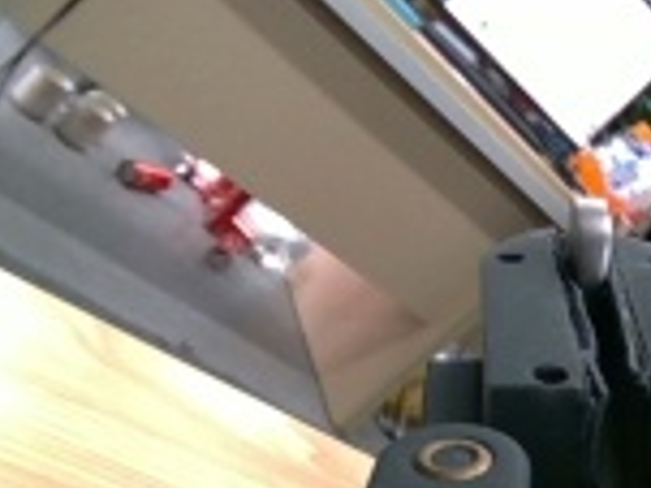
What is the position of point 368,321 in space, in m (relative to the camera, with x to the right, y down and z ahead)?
(0.110, 0.184, 2.225)

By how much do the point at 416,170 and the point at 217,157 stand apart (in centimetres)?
36.6

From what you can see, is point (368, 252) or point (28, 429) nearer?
point (28, 429)

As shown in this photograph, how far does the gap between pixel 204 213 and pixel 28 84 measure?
522 mm

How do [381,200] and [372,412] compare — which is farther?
[372,412]

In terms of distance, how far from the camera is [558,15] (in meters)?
2.049

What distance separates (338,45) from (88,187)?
2.468 feet

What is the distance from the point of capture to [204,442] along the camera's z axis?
0.407m

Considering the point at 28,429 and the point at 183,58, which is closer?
the point at 28,429

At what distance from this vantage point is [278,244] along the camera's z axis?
2593 millimetres

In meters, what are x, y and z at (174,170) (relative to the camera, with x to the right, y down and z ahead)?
(-0.368, -0.185, 2.500)

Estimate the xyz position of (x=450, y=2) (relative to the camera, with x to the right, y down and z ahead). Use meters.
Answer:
(0.277, -0.524, 2.030)

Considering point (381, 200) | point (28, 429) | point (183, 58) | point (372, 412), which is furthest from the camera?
point (372, 412)

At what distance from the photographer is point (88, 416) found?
1.195 feet

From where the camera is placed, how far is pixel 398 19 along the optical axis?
159.9 centimetres

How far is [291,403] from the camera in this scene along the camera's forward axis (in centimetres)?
205.7

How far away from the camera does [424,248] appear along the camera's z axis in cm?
192.0

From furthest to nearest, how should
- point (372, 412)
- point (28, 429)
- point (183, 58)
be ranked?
point (372, 412) > point (183, 58) > point (28, 429)

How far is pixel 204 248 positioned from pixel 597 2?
1.081 m

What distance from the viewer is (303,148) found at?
173.5cm

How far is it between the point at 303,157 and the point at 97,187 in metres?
0.603

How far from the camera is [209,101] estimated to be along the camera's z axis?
165.5 centimetres

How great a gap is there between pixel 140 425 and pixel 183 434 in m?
0.023
